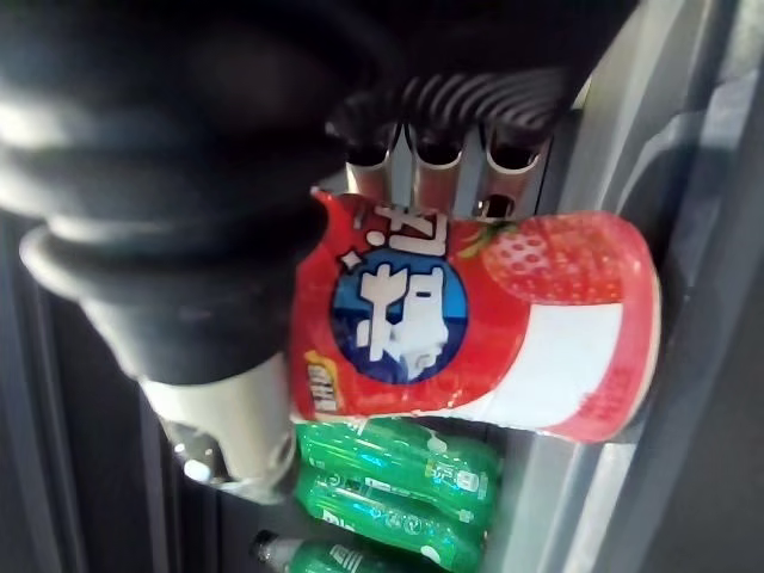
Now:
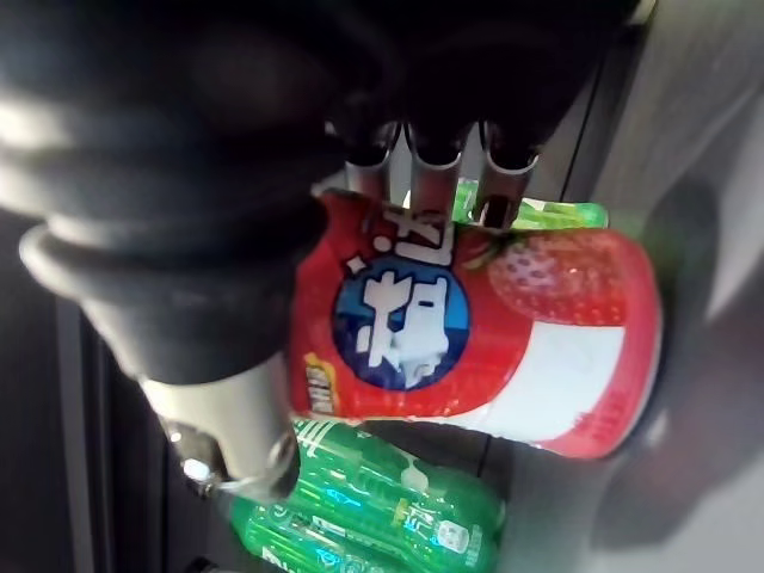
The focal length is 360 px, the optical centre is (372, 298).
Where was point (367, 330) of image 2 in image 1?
moved
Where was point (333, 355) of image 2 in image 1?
moved
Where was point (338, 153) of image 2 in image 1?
on the gripper
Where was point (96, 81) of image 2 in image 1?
on the gripper
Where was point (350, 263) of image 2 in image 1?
moved
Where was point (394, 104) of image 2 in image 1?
on the gripper
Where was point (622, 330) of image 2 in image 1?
moved
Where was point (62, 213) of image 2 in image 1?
on the gripper
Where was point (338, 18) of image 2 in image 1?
on the gripper
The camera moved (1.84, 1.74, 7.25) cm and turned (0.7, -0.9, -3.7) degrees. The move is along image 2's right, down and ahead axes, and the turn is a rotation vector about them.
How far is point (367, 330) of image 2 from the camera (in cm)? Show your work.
Match in image 1: it moved, so can't triangulate
Depth by eye ~ 8.8 cm
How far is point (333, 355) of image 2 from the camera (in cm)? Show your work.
Match in image 1: it moved, so can't triangulate
Depth by eye ~ 8.9 cm
